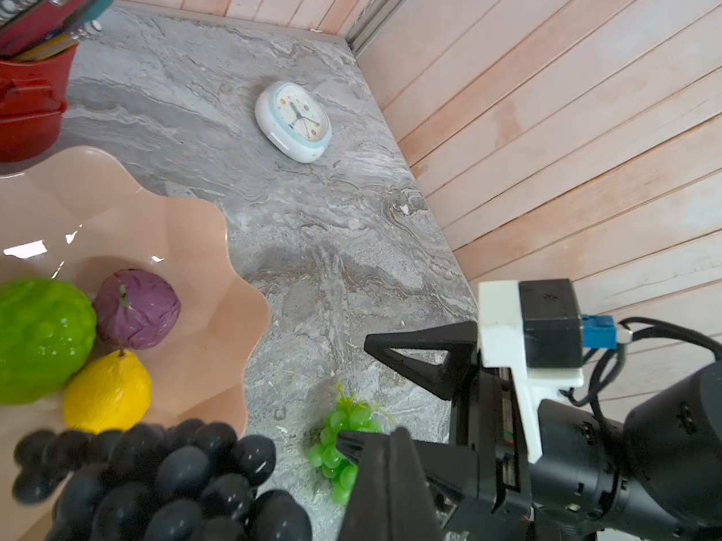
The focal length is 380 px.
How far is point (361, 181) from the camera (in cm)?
60.5
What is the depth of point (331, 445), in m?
0.373
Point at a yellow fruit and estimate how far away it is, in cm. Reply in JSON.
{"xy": [107, 394], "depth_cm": 25.3}
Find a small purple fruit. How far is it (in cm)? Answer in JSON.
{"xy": [137, 306], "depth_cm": 28.1}
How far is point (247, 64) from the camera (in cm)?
53.1
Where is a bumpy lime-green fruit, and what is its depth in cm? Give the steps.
Location: (23, 339)
Endpoints: (0, 285), (50, 392)
Apparent size = sqrt((50 - 0)^2 + (392 - 285)^2) = 118 px
Physical size: about 6.8 cm
Distance from the camera = focal length * physical size / apparent size = 380 * 6.8 / 118 = 21.9 cm
